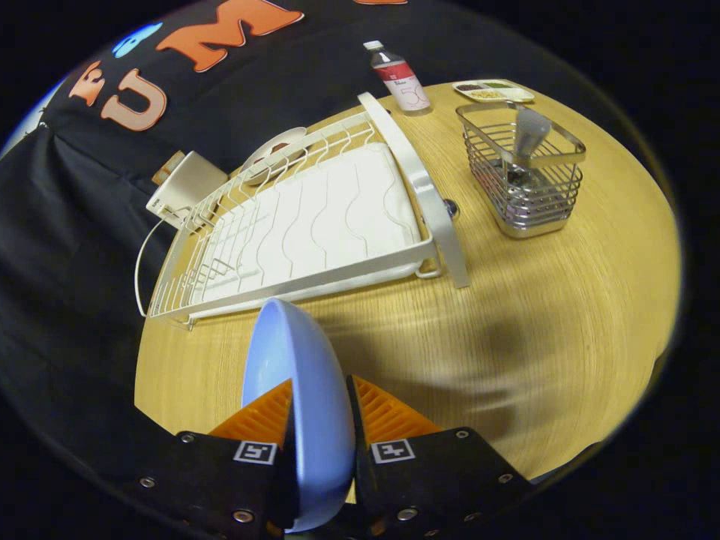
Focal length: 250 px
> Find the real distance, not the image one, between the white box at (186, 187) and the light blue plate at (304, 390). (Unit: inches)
around 22.3 in
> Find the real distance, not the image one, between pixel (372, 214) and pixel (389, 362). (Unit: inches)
around 6.9 in
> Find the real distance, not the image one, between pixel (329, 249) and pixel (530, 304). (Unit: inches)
around 8.4 in
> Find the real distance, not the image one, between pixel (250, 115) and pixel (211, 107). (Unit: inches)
around 5.0 in
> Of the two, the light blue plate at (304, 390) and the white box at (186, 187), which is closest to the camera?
the light blue plate
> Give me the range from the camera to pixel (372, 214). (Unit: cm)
around 26.8 cm
